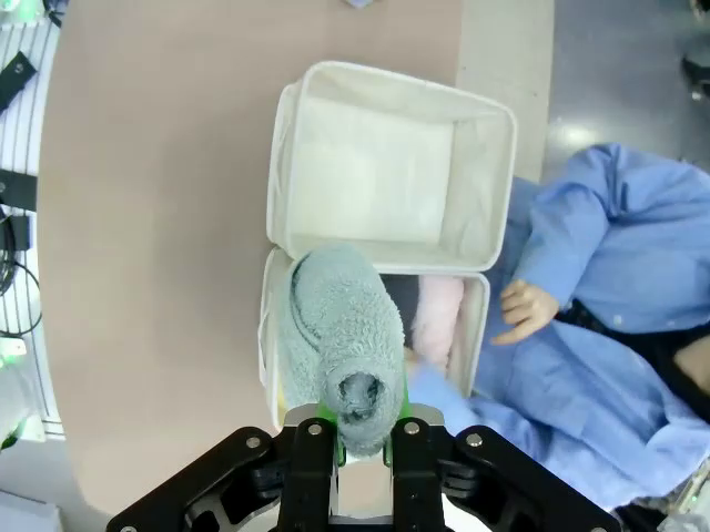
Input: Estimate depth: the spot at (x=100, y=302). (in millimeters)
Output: 485
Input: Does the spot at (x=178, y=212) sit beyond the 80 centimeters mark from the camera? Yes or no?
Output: No
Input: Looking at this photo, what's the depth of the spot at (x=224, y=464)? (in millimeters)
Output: 92
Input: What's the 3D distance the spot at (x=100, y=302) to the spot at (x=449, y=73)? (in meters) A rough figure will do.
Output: 0.62
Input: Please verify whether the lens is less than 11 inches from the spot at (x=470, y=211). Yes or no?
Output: No
